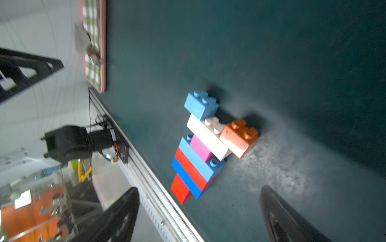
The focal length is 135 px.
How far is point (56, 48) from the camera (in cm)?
49.2
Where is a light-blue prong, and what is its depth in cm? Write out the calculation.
Pixel: (201, 105)
Endpoints: (187, 95), (214, 114)
Size in pixels = sqrt((214 - 187)^2 + (114 - 95)^2) = 33 px
Real size: about 4.6 cm
Distance = focal length * real size / size in pixels = 135 * 4.6 / 33 = 18.8 cm
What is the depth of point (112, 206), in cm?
7.7
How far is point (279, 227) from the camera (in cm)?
7.9
